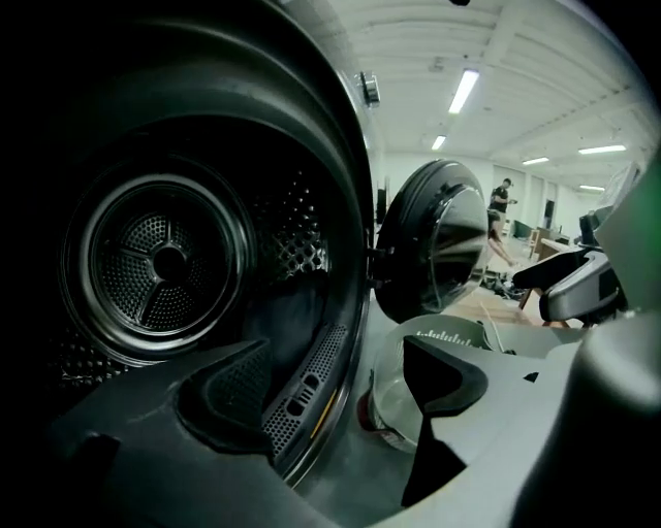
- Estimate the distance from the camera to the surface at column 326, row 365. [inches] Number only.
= 9.9
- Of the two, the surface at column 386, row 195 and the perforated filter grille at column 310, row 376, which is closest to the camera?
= perforated filter grille at column 310, row 376
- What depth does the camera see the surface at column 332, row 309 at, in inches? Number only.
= 12.7
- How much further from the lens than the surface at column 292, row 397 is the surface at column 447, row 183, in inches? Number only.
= 2.7
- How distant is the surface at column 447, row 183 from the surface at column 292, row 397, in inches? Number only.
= 18.8
